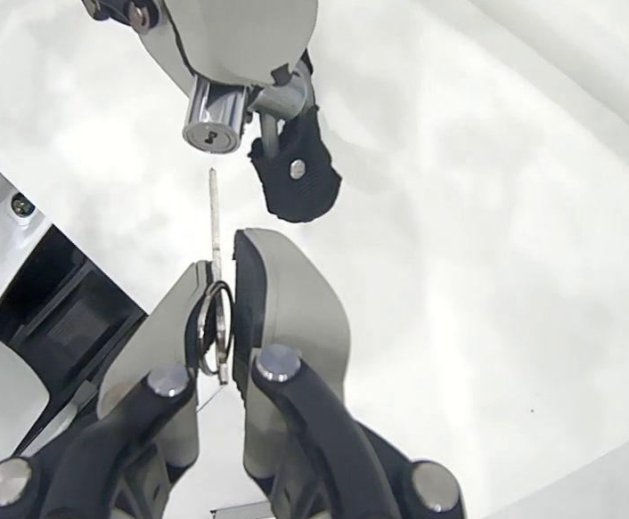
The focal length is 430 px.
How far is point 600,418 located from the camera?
0.45 metres

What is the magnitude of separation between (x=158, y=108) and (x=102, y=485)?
38.2cm

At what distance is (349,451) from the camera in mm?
74

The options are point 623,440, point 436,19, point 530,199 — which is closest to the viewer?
point 436,19

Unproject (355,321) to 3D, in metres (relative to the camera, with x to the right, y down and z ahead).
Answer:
(0.038, 0.061, 0.433)

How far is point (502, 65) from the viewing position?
1.178 ft

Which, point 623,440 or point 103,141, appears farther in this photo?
point 623,440

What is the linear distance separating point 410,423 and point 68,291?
68.6cm

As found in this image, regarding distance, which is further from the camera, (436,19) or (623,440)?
(623,440)

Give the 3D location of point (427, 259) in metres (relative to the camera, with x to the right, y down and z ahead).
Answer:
(0.100, 0.000, 0.411)

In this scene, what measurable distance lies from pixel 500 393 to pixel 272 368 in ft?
1.39

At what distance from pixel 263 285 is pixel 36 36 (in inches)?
16.72

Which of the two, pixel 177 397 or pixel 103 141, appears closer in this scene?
pixel 177 397

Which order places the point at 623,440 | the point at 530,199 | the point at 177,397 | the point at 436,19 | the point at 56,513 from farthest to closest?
the point at 623,440, the point at 530,199, the point at 436,19, the point at 177,397, the point at 56,513

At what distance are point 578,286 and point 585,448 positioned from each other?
17.8cm

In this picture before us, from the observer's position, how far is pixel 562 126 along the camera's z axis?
0.37 metres

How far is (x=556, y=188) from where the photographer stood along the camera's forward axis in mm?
386

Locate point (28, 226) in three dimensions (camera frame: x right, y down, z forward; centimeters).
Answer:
(-51.9, -6.1, 69.3)

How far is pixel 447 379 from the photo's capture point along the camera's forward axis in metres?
0.45

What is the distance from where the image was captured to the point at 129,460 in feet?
0.23

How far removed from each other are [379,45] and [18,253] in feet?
2.37

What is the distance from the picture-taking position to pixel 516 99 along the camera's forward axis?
0.37 meters

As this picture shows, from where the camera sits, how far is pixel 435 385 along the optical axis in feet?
1.47
